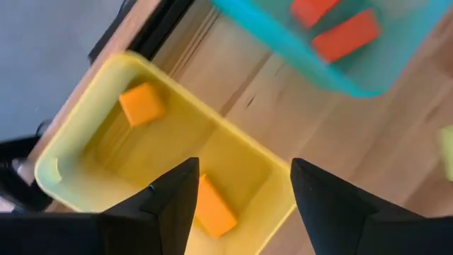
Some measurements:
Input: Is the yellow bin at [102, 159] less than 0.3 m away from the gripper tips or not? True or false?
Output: true
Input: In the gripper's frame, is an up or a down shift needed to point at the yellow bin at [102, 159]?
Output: down
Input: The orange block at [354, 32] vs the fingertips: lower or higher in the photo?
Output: higher
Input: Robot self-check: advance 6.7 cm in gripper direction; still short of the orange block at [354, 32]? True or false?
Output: true
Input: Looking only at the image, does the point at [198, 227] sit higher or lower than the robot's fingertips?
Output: lower
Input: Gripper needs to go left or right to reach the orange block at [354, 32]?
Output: right
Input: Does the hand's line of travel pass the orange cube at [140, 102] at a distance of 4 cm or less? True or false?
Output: false
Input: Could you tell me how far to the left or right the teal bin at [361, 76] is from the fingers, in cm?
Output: right 12.5 cm
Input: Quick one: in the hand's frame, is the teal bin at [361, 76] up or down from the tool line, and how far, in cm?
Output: up 2.7 cm
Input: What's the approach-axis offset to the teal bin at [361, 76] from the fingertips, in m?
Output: 0.140 m
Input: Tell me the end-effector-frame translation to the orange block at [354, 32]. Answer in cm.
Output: right 11.4 cm, up 6.8 cm and forward 14.7 cm
